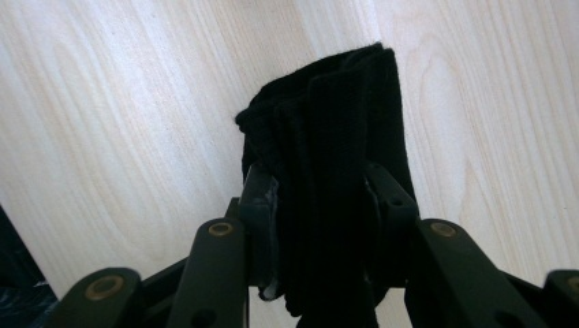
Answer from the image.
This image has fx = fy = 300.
Operator: The point at (482, 299) is how far from the camera? Give it in mm.
Robot: 50 mm
Operator: Determine the distance from the point at (526, 123) to the point at (482, 299). Give it in mm.
Robot: 193 mm
Operator: Tell me which of the point at (526, 123) and the point at (219, 97) is more distant from the lens.
Robot: the point at (526, 123)
Operator: Estimate depth: the point at (376, 224). Give it in mm.
Robot: 79 mm
Operator: What depth does the camera see the point at (570, 160) at? Give it in mm.
Robot: 199 mm
Operator: What's the distance from my viewpoint to the point at (168, 282)? Give it in mm.
Robot: 66 mm
